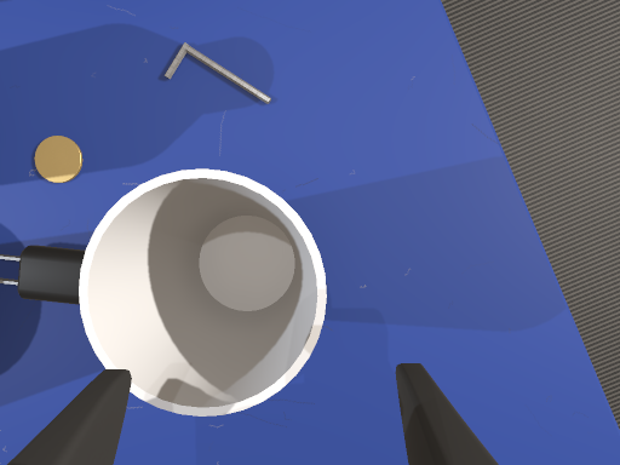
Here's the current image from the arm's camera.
Checking: how far is the plug at (47, 274) from my camera right now, in centimeters?

24.3 centimetres

Judge whether the spot at pixel (246, 343) lies more than 10 centimetres away from the camera.

yep

Distance of the hex key at (216, 68) from camera < 10 centimetres?

nope

What distance separates the spot at pixel (385, 153) from the camera, in centimeters?

25.4 centimetres

What distance is there between the spot at pixel (521, 395) and the spot at pixel (271, 116), in centimeters?

20.2 centimetres

